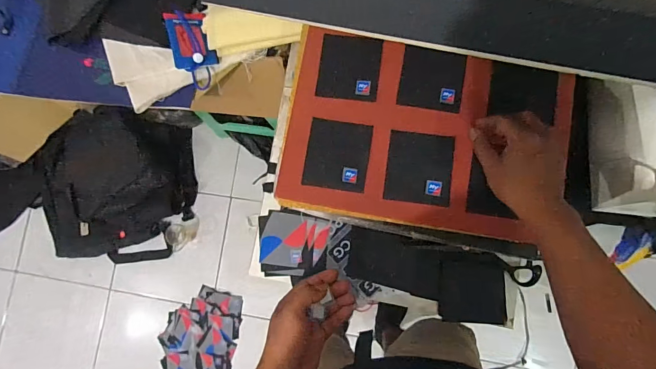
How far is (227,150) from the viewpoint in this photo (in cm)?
133.9

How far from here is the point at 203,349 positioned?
4.125 ft

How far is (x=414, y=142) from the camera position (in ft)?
1.693

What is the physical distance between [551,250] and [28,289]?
5.516 feet

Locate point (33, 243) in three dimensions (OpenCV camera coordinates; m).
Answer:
(-1.099, 0.220, 1.377)

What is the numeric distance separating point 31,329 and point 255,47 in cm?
143.8

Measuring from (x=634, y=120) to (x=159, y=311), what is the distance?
5.122 feet

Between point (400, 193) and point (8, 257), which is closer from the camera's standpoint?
point (400, 193)

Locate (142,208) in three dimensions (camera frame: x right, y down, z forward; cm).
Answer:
(-66.0, 8.7, 130.7)

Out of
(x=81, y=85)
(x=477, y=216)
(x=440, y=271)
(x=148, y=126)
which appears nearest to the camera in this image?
(x=477, y=216)

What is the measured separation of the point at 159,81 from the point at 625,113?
2.480 ft

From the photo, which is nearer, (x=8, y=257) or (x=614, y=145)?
(x=614, y=145)

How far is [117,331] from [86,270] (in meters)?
0.252

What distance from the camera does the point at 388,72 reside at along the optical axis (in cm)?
52.1

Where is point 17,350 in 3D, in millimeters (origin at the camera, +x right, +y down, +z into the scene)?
(-1152, 616, 1372)

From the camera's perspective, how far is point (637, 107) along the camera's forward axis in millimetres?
462

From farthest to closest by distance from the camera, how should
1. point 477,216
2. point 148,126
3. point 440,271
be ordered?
point 148,126 → point 440,271 → point 477,216

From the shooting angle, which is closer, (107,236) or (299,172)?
(299,172)

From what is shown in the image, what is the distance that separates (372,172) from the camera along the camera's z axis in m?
0.515

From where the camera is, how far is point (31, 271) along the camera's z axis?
1.322m

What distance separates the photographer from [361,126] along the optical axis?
20.64 inches

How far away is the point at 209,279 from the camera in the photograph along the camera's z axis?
4.256 ft

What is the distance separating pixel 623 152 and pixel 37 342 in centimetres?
186.0
